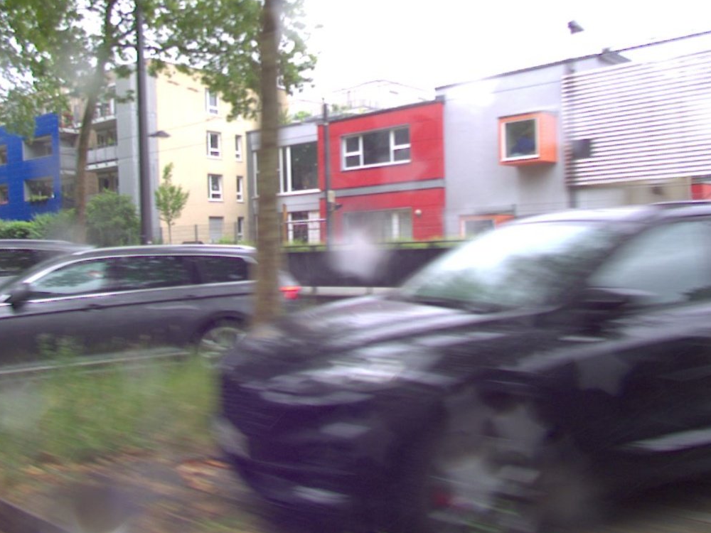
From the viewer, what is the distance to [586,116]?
25.9 m

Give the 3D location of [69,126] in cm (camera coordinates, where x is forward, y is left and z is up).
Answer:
(4651, 1934, 913)

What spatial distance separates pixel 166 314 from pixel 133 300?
357 mm

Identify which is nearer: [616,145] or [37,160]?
[616,145]

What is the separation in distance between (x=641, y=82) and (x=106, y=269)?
72.5 ft

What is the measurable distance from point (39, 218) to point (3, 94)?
12544 millimetres

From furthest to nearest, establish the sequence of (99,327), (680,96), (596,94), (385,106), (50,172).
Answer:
(385,106), (50,172), (596,94), (680,96), (99,327)

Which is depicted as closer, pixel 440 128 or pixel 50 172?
pixel 440 128

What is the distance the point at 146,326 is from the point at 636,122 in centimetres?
2176

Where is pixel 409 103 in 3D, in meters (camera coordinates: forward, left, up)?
(30.31, -2.26, 6.76)

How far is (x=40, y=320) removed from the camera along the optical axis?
6762 millimetres

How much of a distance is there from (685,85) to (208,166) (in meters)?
30.1

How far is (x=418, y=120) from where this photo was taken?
3010 cm

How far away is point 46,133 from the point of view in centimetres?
4578

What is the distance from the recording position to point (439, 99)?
2969 centimetres

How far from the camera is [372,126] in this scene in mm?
31740

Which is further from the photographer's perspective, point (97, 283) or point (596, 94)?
point (596, 94)

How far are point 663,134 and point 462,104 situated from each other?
8.06 metres

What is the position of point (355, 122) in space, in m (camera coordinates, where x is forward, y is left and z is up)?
(32.43, 0.05, 6.41)

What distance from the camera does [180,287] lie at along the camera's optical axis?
731cm

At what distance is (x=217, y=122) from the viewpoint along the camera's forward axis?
46.5 meters

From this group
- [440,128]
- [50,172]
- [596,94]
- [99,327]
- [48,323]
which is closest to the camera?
[48,323]

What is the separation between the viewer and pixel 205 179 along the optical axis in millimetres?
45617
